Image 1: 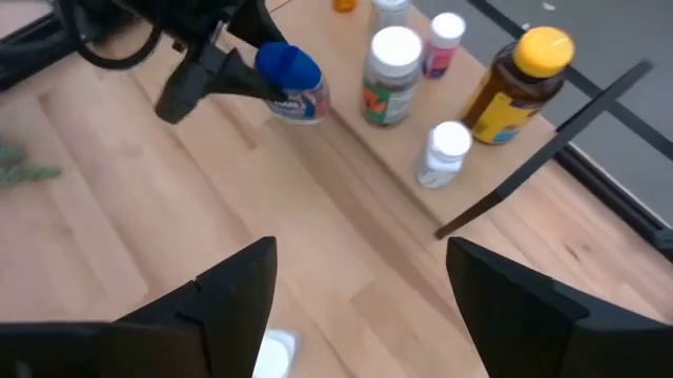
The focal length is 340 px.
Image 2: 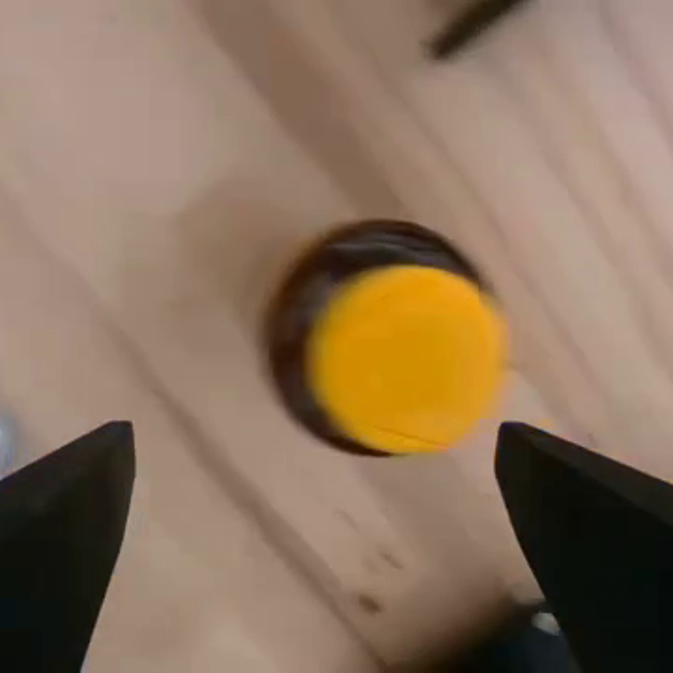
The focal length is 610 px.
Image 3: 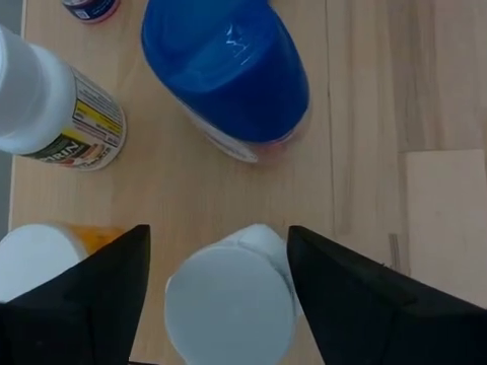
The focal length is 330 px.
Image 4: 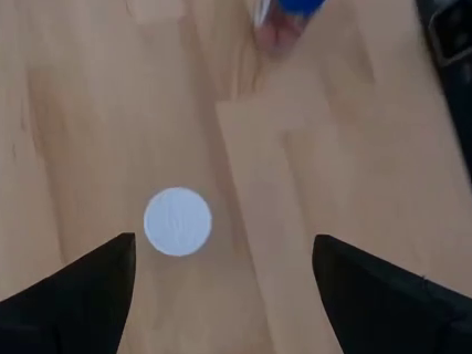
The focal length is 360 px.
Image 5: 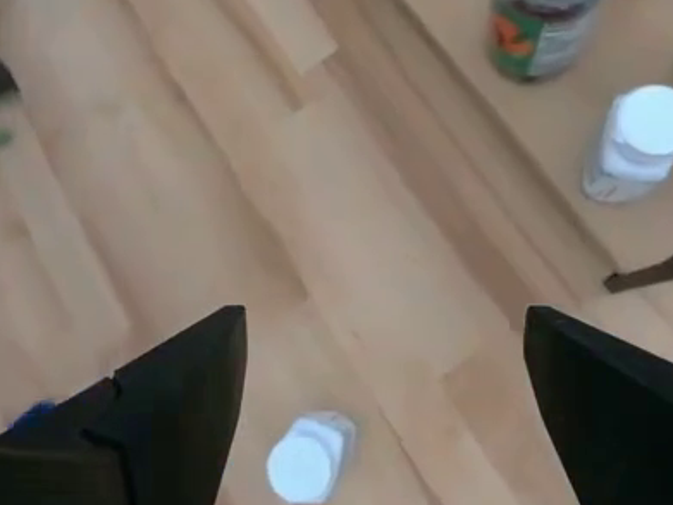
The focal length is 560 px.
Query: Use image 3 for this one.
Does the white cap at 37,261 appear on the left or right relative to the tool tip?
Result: Pretty sure it's left.
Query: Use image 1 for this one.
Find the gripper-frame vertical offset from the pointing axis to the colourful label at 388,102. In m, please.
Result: Nudge it 0.013 m up.
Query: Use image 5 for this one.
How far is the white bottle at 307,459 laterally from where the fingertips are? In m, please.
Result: My estimate is 0.030 m left.
